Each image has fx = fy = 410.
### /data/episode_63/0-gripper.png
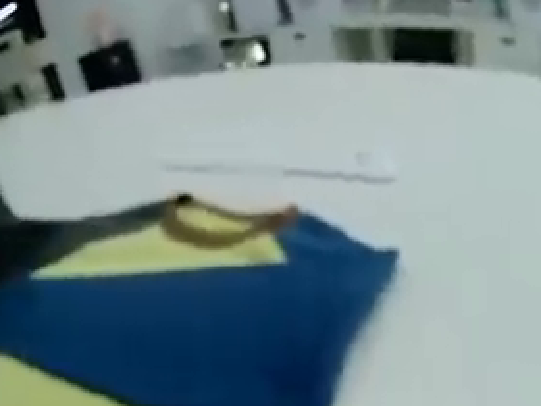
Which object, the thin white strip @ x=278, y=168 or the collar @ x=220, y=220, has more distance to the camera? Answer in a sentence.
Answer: The thin white strip is further.
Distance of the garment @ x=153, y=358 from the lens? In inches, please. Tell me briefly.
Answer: 8.8 in or so.
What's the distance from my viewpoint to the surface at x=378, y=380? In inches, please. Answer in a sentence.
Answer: It's 7.6 in away.
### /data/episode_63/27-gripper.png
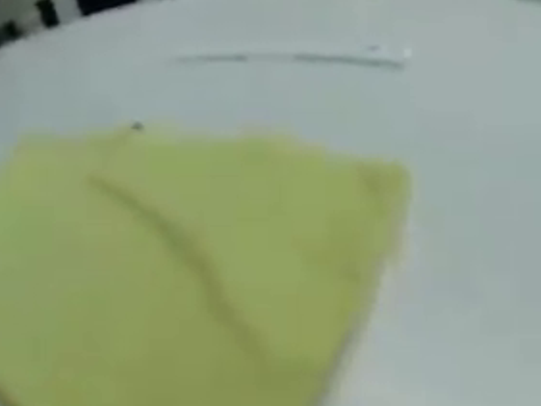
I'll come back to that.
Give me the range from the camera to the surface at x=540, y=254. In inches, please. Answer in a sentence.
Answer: I'd say 6.7 in.
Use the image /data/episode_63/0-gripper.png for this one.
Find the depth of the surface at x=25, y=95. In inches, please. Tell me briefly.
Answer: About 200.8 in.
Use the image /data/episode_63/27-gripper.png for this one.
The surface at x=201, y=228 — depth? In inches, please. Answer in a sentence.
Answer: It's about 8.3 in away.
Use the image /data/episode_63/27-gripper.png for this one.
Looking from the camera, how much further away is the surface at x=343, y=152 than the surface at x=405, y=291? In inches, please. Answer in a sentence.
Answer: My estimate is 3.6 in.
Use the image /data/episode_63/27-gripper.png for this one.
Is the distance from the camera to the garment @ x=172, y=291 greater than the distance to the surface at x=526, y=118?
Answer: nope
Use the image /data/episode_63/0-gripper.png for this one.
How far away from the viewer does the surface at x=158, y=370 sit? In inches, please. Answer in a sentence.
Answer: The surface at x=158, y=370 sits about 8.4 in away.
